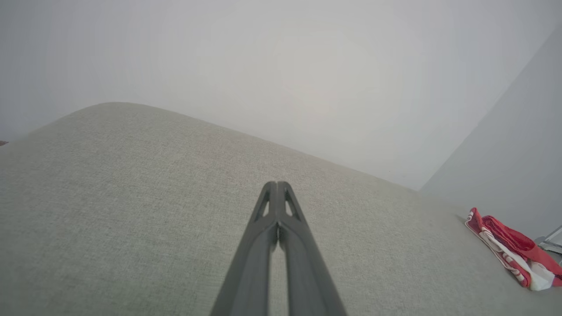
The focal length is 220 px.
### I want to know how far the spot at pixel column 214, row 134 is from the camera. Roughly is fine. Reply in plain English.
That's 384 mm.

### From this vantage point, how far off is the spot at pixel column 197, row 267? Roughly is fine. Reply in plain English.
That's 189 mm.

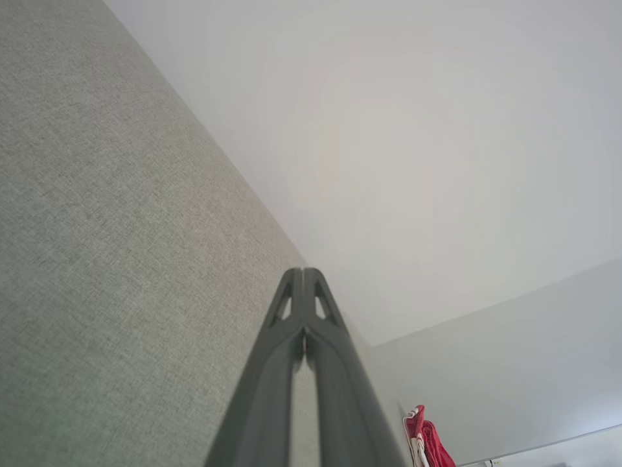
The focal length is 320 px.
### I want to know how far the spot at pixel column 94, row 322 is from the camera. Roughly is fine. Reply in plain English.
That's 167 mm.

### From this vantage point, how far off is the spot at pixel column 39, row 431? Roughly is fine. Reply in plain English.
That's 130 mm.

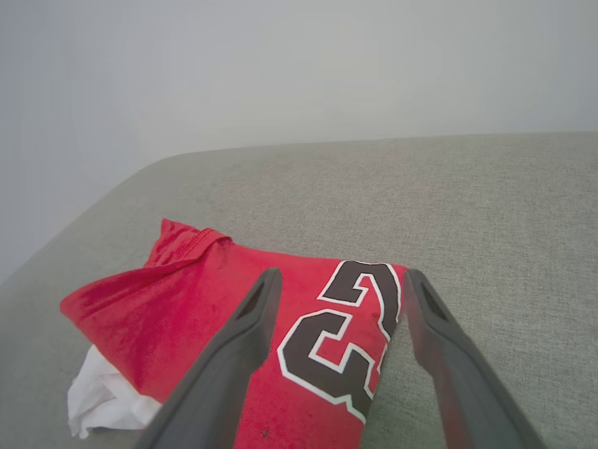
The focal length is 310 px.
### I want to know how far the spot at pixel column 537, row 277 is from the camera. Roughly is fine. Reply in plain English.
That's 180 mm.

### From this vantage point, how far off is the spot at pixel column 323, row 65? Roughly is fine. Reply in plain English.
That's 516 mm.

